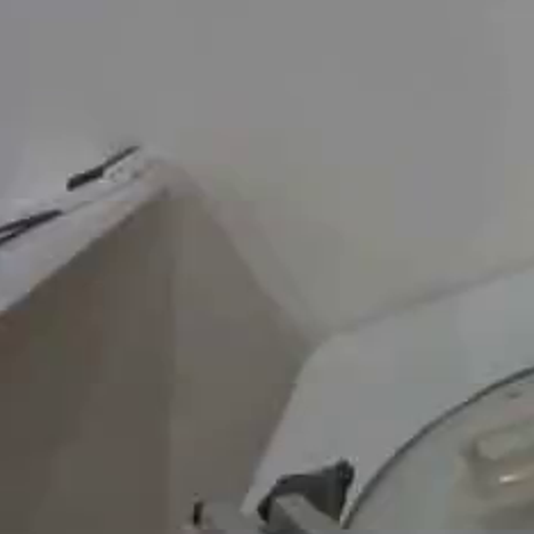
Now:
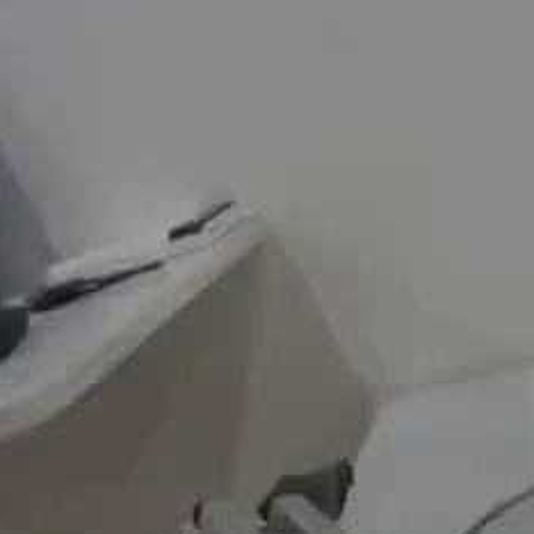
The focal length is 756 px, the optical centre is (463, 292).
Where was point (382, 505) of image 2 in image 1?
[314, 440]
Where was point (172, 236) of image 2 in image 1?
[71, 185]
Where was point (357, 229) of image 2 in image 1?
[270, 166]
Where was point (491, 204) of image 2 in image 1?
[405, 128]
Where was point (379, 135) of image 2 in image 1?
[283, 64]
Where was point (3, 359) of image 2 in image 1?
out of view
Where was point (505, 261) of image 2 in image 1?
[425, 187]
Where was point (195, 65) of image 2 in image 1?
[79, 2]
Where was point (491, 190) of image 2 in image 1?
[404, 114]
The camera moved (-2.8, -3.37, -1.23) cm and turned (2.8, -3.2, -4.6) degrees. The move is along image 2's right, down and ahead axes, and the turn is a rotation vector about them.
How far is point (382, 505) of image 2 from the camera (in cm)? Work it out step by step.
Same point in image 1: (314, 440)
Lens distortion: small
Corrected for the turn = (314, 440) rotated by (-2.8, 3.2, 4.6) degrees = (343, 466)
Disparity in x = 343 - 382 = -39 px
Pixels from centre = 343 - 463 = -120 px
Depth = (focal length * move right - pixels from centre * move ahead) / disparity = (756 * (-2.8) - (-120) * (-1.23)) / (-39) = (-2116.8 - 147.6) / (-39) = -2264.4 / (-39) = 58.1 cm
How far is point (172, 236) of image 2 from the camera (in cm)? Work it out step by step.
Same point in image 1: (71, 185)
Lens distortion: small
Corrected for the turn = (71, 185) rotated by (-2.8, 3.2, 4.6) degrees = (133, 196)
Disparity in y = 196 - 236 = -40 px
Pixels from centre = 196 - 292 = -96 px
Depth = (focal length * move down - pixels from centre * move ahead) / disparity = (756 * (-3.37) - (-96) * (-1.23)) / (-40) = (-2547.72 - 118.08) / (-40) = -2665.8 / (-40) = 66.6 cm
